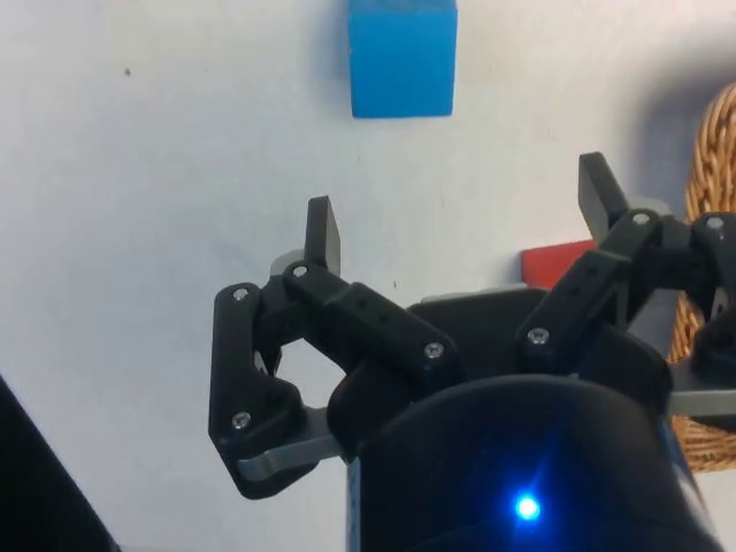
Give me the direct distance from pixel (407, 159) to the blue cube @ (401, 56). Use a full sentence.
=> Pixel (407, 159) and the blue cube @ (401, 56) sit about 9.4 centimeters from each other.
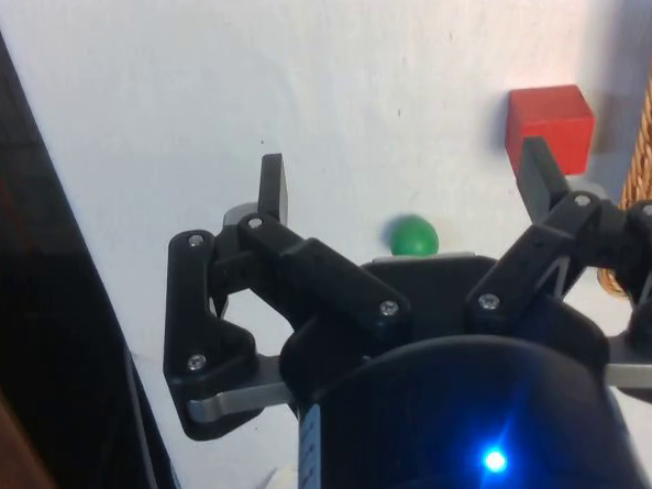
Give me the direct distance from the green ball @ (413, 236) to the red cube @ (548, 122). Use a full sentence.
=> The green ball @ (413, 236) and the red cube @ (548, 122) sit about 14.7 centimeters from each other.
